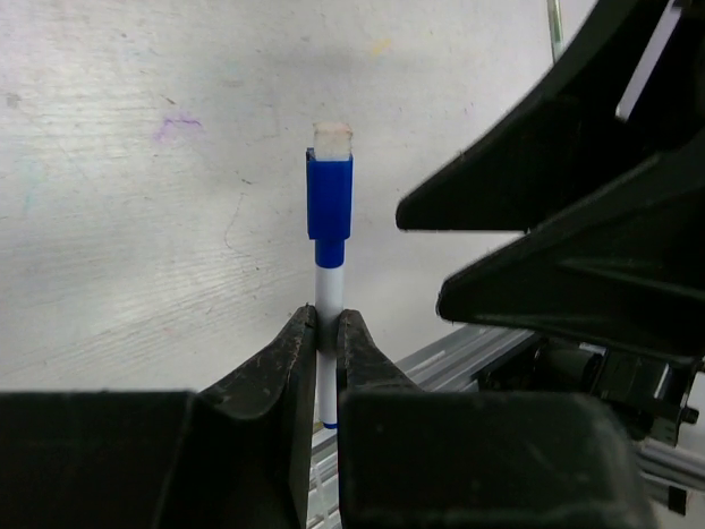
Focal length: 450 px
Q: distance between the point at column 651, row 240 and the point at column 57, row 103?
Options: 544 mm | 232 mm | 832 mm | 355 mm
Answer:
232 mm
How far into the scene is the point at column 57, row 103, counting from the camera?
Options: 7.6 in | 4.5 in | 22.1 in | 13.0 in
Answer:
7.6 in
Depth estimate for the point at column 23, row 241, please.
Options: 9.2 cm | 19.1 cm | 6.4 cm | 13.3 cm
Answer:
19.1 cm
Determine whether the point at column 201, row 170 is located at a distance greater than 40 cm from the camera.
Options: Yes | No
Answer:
No
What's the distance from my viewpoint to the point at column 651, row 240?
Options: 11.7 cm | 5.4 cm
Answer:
11.7 cm
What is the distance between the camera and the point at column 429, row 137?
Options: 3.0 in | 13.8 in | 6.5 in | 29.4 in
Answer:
13.8 in
